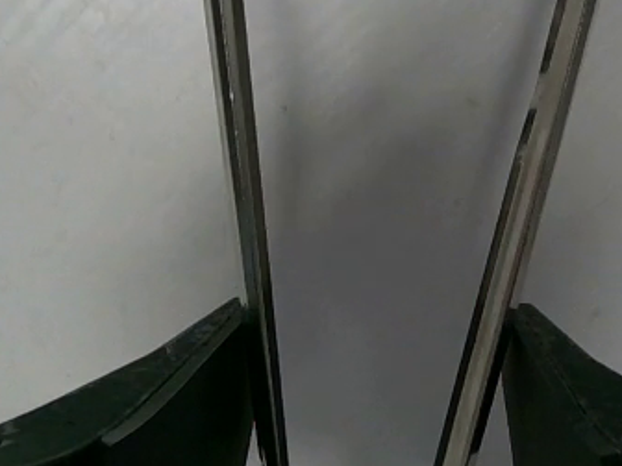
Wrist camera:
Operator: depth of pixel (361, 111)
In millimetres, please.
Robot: 161 millimetres
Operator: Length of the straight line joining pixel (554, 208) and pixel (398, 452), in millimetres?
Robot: 77 millimetres
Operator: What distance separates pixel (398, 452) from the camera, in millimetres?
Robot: 193 millimetres
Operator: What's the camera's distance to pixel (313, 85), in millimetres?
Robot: 159 millimetres
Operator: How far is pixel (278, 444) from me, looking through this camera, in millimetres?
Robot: 182 millimetres
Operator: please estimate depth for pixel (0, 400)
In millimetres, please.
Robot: 186 millimetres
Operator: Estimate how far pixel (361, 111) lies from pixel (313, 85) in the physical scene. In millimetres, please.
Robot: 12 millimetres
